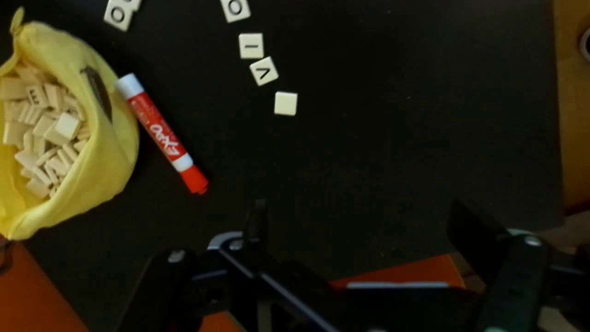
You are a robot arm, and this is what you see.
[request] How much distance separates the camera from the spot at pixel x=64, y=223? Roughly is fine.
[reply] Approximately 14 in.
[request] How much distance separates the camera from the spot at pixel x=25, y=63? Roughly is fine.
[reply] Approximately 10 in.
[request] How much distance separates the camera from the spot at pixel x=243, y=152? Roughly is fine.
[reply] Approximately 13 in.
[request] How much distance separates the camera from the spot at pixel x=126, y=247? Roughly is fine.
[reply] Approximately 14 in.
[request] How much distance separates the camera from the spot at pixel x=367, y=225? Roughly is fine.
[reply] Approximately 14 in.
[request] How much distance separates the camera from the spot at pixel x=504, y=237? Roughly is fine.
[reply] Approximately 5 in.
